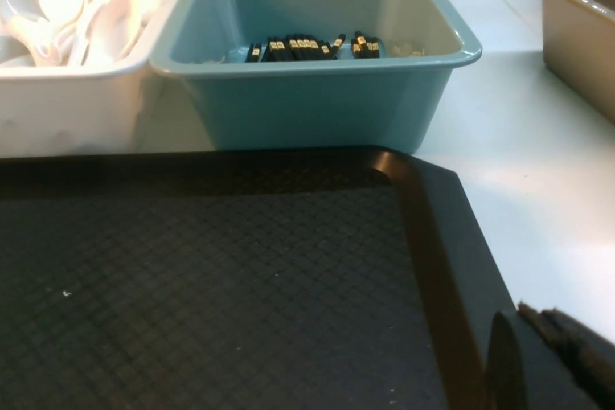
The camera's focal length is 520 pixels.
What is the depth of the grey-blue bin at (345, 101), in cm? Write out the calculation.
Actual size ≈ 18.5 cm
Edge pixels: (171, 76), (449, 76)
Apparent size = 449 − 171 = 278 px
Depth = focal length × actual size / apparent size = 520 × 18.5 / 278 = 34.6 cm
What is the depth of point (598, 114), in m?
0.48
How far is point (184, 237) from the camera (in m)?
0.33
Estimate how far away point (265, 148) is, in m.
0.40
